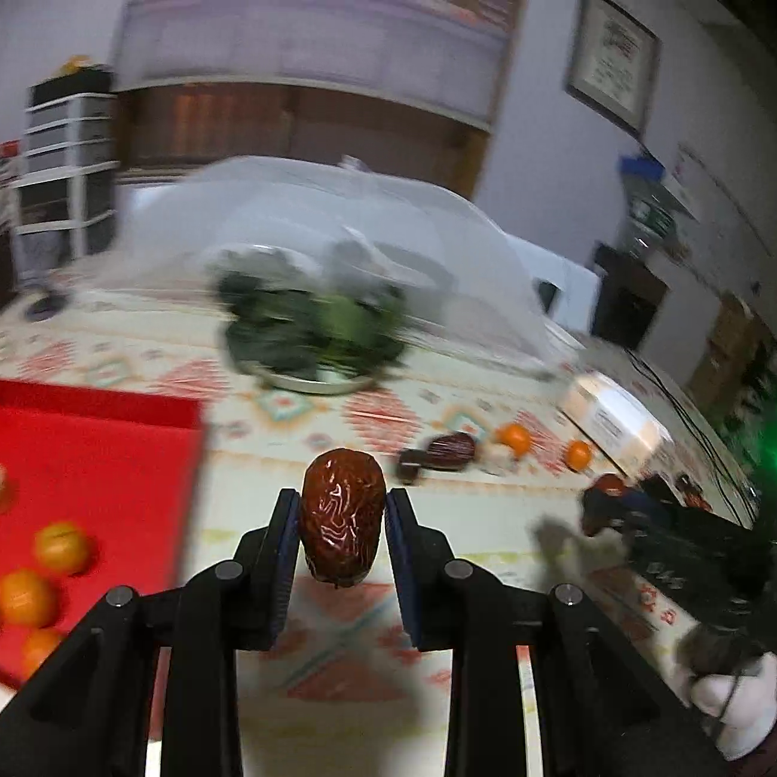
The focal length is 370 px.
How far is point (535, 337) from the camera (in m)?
0.451
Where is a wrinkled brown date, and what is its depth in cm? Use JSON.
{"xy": [343, 492], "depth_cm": 10.9}
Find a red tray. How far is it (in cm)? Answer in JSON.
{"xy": [110, 462], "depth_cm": 23.7}
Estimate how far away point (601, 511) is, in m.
0.179
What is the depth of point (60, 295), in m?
0.414
